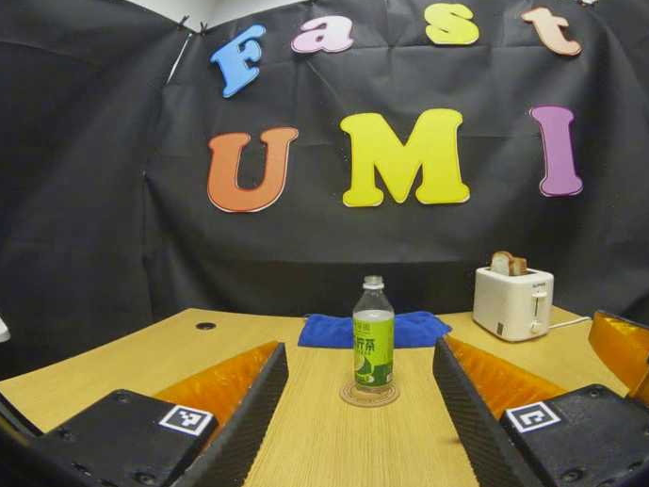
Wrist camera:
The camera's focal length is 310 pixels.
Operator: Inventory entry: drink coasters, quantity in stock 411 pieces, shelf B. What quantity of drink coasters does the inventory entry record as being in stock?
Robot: 411 pieces
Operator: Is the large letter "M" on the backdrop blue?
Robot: No, the large letter "M" is yellow.
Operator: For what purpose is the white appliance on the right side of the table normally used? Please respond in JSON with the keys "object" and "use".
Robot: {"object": "toaster", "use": "toasting slices of bread"}
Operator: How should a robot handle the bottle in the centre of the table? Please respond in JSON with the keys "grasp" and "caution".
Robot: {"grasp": "Close the jaws gently around the middle of the body and lift straight up.", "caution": "Keep it upright and avoid squeezing hard, as it may deform or spill."}
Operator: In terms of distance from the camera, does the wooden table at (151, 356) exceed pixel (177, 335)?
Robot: No
